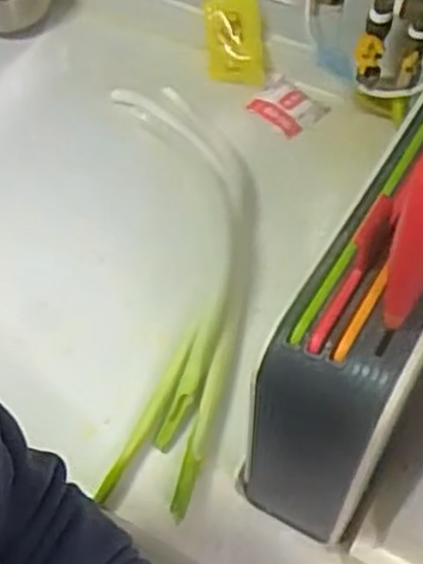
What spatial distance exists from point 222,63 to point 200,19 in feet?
0.224

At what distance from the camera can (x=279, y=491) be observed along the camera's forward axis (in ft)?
2.064

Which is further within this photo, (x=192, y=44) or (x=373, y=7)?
(x=192, y=44)

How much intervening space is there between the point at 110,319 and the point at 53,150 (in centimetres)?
30.0

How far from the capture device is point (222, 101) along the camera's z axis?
3.295 ft

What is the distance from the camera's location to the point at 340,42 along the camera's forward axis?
940 mm

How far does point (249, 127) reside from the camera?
3.184ft

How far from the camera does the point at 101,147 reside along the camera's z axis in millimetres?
961

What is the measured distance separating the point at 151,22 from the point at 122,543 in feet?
2.537

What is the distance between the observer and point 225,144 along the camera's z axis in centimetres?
92.0

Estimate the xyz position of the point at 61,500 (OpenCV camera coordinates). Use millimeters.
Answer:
(-92, 134, 460)

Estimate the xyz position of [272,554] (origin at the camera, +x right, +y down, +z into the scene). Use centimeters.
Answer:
(5.3, 23.4, 65.6)

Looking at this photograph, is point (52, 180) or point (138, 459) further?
point (52, 180)

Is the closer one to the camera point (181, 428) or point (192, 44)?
point (181, 428)

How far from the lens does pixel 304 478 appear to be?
1.956ft

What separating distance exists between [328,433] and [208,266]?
1.113 ft

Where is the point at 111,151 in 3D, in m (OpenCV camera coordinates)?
(-0.123, -0.161, 0.956)

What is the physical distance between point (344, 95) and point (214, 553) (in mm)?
575

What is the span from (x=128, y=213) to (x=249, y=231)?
150 mm

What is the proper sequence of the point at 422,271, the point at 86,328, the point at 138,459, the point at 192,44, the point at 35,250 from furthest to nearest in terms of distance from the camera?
1. the point at 192,44
2. the point at 35,250
3. the point at 86,328
4. the point at 138,459
5. the point at 422,271

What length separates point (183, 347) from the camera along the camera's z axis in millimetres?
775

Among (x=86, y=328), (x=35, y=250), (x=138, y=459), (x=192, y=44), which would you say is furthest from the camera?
(x=192, y=44)

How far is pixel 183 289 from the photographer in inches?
32.42
